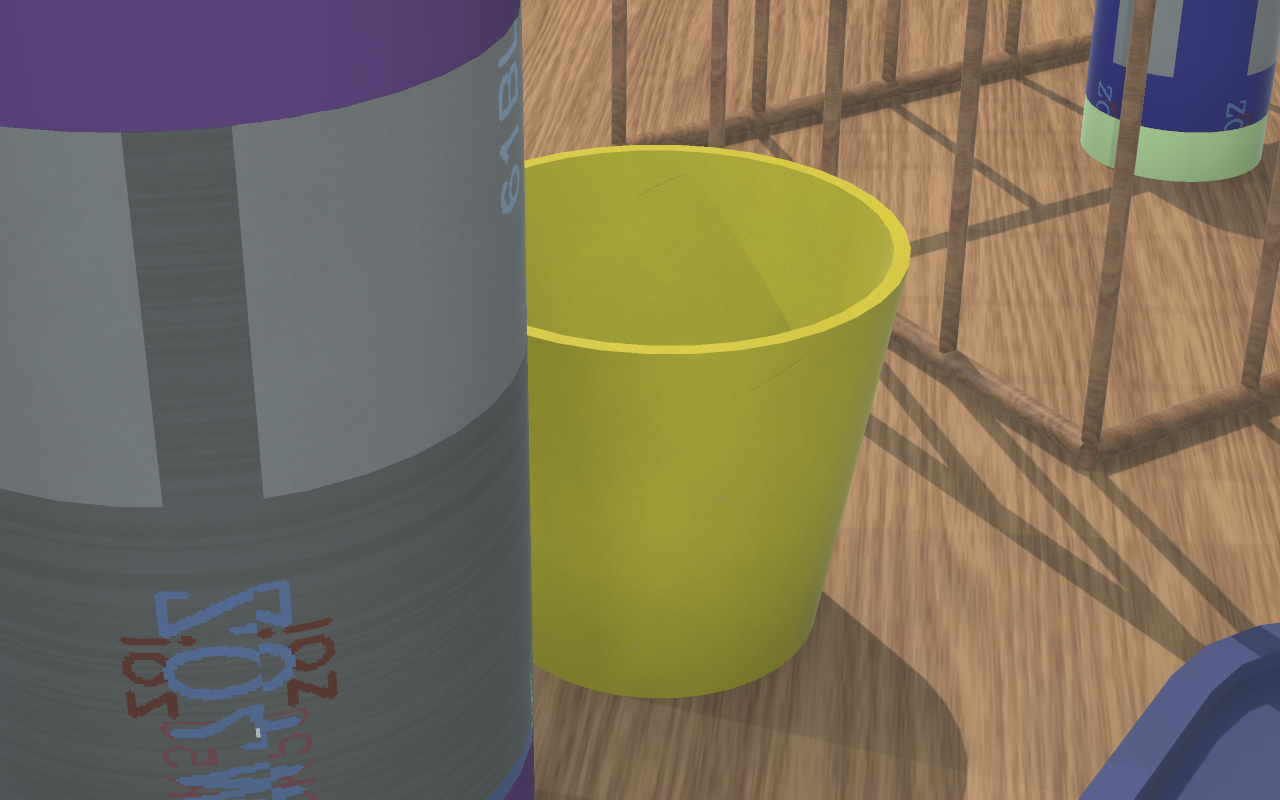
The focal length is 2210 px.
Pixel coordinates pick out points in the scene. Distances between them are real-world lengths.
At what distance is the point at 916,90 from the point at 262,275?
451mm

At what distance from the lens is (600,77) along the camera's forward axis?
2.278 ft

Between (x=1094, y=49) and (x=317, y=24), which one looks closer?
(x=317, y=24)

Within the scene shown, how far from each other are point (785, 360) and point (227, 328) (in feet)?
0.43

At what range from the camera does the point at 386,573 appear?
0.930ft

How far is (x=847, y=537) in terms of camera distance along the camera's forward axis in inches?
18.13

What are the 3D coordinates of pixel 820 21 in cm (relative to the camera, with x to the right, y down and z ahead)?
(6.1, -12.7, 74.2)

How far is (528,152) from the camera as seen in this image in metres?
0.64

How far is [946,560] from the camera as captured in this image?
17.85 inches

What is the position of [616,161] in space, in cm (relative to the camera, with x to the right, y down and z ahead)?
(-0.5, -4.7, 43.6)

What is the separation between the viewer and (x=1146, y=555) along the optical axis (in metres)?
0.46

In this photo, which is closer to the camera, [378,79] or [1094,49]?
[378,79]

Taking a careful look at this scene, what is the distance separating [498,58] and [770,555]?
149mm

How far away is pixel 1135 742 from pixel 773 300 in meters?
0.11

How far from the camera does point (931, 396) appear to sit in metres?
0.51

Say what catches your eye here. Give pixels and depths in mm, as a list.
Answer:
- cup [694, 440]: 373 mm

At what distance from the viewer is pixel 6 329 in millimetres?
259

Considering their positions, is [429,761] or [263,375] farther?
[429,761]
